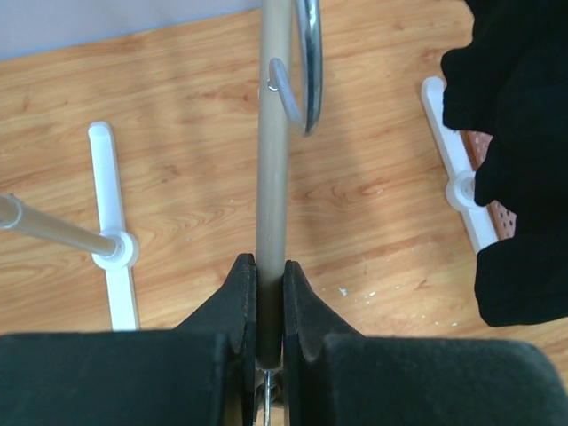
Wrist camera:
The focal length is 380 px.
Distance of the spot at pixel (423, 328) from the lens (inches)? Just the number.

21.3

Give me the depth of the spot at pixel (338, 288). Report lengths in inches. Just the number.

21.5

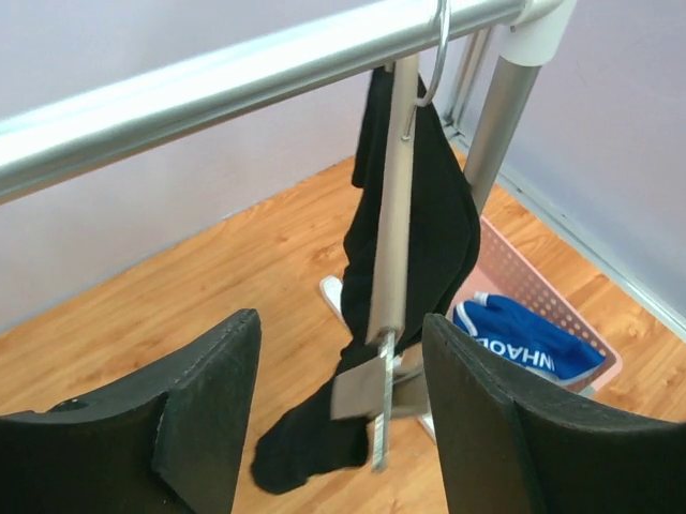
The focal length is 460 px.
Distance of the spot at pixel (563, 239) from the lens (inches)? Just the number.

31.5

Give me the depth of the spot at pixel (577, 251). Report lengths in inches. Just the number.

30.9

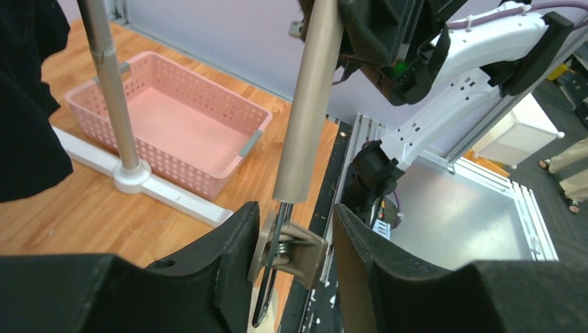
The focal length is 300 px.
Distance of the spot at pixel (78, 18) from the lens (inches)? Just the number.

28.7

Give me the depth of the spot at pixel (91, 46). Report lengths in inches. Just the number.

12.0

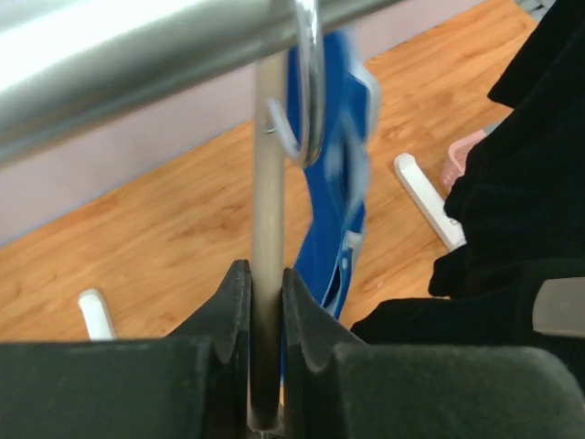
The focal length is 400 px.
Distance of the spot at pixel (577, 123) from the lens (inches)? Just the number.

10.1

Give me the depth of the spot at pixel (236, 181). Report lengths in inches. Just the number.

25.2

